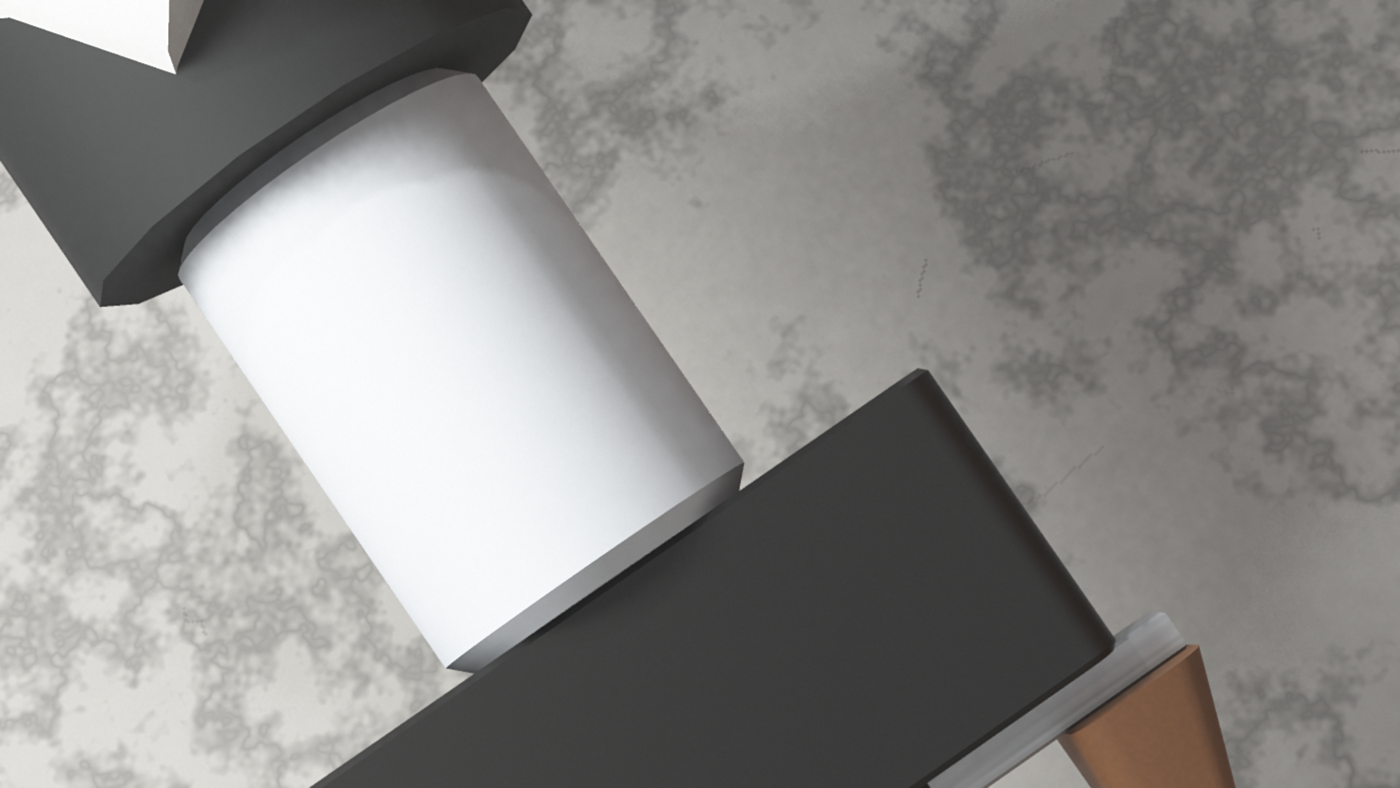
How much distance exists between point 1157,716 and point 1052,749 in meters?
0.141

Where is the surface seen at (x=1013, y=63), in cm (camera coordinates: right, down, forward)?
(5.8, -6.1, 60.5)

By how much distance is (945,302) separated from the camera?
59.3 centimetres

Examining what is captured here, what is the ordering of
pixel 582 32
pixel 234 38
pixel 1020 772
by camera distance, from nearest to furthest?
pixel 234 38 → pixel 1020 772 → pixel 582 32

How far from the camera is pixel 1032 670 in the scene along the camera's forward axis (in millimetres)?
423

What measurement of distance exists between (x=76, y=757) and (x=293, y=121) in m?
0.218

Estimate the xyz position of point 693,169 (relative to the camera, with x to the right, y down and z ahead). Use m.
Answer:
(-0.001, -0.042, 0.609)

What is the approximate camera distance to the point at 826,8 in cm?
61.5

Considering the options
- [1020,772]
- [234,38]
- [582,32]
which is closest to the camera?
[234,38]

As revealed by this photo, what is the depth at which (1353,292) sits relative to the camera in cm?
58.1

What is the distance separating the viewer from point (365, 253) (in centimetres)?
41.8

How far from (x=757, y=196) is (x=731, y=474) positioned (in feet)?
0.594

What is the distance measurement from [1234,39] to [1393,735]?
13.2 centimetres

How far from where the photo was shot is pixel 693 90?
2.015 ft

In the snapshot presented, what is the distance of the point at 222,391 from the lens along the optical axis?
61.1 centimetres

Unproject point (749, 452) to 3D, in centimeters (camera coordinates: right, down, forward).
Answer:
(0.9, 1.1, 59.0)

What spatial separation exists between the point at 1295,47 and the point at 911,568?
0.689ft

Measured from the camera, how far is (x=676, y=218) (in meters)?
0.607

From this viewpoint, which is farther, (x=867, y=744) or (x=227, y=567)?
(x=227, y=567)

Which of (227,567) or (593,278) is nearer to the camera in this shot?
(593,278)

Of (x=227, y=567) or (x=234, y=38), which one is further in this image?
(x=227, y=567)

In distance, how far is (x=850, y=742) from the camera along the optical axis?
1.383ft
